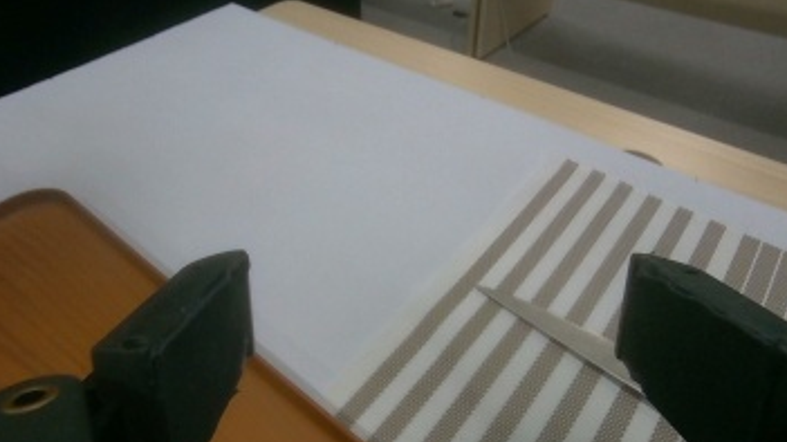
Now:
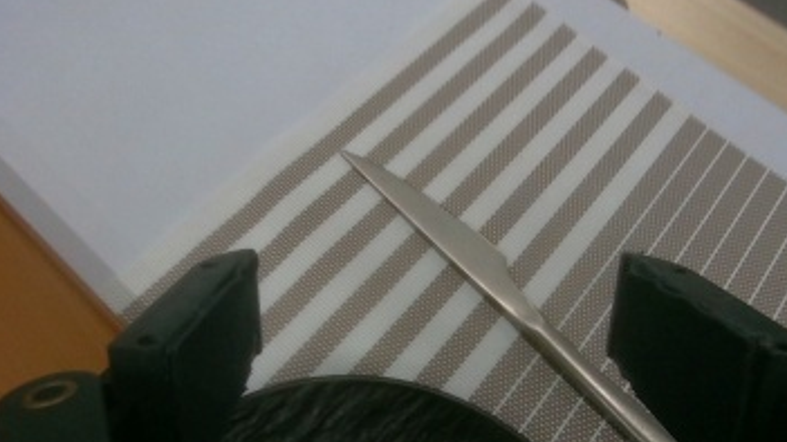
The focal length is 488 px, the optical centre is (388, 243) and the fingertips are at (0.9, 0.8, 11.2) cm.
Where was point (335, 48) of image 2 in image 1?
[454, 215]
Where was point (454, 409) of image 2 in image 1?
out of view
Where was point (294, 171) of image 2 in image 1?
[444, 304]
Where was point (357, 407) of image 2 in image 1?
out of view
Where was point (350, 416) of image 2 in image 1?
out of view
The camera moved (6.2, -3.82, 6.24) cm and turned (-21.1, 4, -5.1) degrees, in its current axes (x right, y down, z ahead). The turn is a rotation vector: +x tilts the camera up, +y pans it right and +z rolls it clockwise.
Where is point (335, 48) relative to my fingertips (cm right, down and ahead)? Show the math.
In image 1: (454, 215)
Lens distortion: small
Without the rotation = (454, 215) rotated by (21.1, -4, 5.1) degrees = (435, 28)
Disparity in x = 435 − 335 = 100 px
Pixels from centre = 435 − 388 = 47 px
Depth = (focal length × move right − pixels from centre × move ahead) ÷ disparity = (488 × 6.2 − 47 × 6.24) ÷ 100 = (3025.6 − 293.28) ÷ 100 = 2732.32 ÷ 100 = 27.3 cm
Right of the camera = (x − centre x) × depth ÷ focal length = (335 − 388) × 27.3 ÷ 488 = -3.0 cm
Down from the camera = (y − centre y) × depth ÷ focal length = (48 − 243) × 27.3 ÷ 488 = -10.9 cm
Offset = (right, down, depth) − fingertips = (-3.0, -10.9, 27.3) − (0.9, 0.8, 11.2) = (-3.9, -11.7, 16.1) cm
Between the fingers? no
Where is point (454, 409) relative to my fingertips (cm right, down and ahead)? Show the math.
In image 1: out of view, so can't triangulate
Depth by eye ≈ 18.2 cm
Right of the camera = (x − centre x) × depth ÷ focal length = (454 − 388) × 18.2 ÷ 488 = 2.5 cm
Down from the camera = (y − centre y) × depth ÷ focal length = (409 − 243) × 18.2 ÷ 488 = 6.2 cm
Offset = (right, down, depth) − fingertips = (2.5, 6.2, 18.2) − (0.9, 0.8, 11.2) = (1.6, 5.4, 7.0) cm
Between the fingers? no
